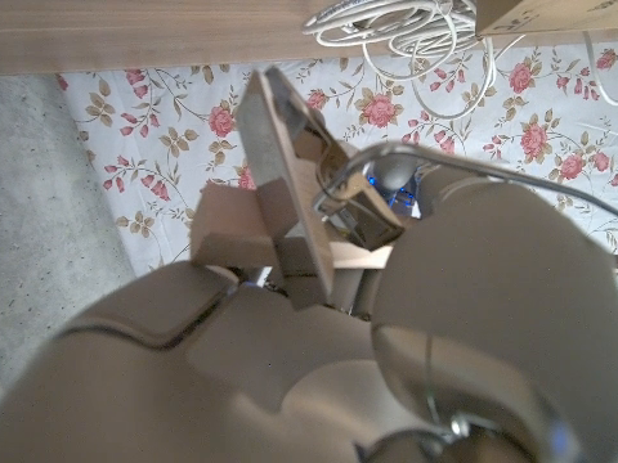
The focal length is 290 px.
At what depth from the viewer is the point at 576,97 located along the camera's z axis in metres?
0.539

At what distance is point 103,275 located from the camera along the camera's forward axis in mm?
708

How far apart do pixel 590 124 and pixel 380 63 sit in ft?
1.519

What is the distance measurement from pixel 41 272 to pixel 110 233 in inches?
5.30

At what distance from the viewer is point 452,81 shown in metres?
0.540

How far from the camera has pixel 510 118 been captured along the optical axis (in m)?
0.550

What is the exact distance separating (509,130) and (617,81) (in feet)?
0.793

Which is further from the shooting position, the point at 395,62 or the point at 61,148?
the point at 61,148

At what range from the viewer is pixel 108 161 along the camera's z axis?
0.592m

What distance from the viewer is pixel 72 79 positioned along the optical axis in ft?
1.796

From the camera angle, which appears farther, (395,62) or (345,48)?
(395,62)

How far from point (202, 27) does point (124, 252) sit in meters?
0.507

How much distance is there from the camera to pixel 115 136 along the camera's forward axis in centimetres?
58.1

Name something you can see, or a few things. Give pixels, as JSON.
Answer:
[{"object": "hanger", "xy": [486, 166]}]

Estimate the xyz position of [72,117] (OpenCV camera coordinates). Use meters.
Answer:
(-0.418, -0.188, 0.569)

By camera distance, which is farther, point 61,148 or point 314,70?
point 61,148

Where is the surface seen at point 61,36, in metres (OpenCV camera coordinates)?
(-0.290, -0.213, 0.381)

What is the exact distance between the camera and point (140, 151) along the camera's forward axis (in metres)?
0.591
